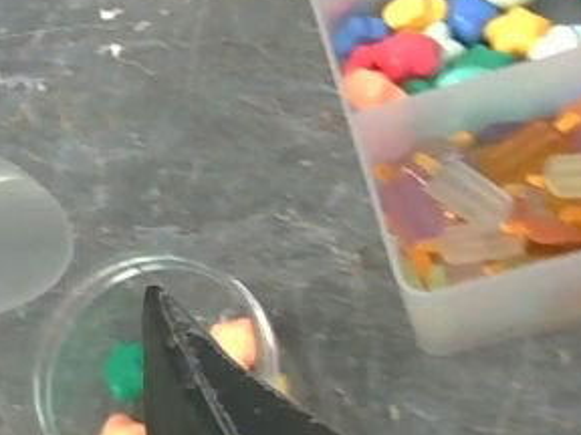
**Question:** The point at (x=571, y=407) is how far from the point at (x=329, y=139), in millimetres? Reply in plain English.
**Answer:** approx 136 mm

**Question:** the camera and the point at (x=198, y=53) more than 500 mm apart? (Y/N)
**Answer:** N

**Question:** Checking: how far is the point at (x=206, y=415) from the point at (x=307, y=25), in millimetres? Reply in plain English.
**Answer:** Straight line: 334 mm.

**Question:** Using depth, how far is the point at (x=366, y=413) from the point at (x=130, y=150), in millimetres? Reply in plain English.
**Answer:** ~159 mm

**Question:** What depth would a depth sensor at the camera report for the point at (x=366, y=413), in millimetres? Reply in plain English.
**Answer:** Looks like 321 mm.

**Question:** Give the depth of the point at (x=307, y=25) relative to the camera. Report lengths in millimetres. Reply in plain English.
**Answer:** About 407 mm from the camera.

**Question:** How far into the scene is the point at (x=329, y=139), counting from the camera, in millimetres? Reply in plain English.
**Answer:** Roughly 377 mm.

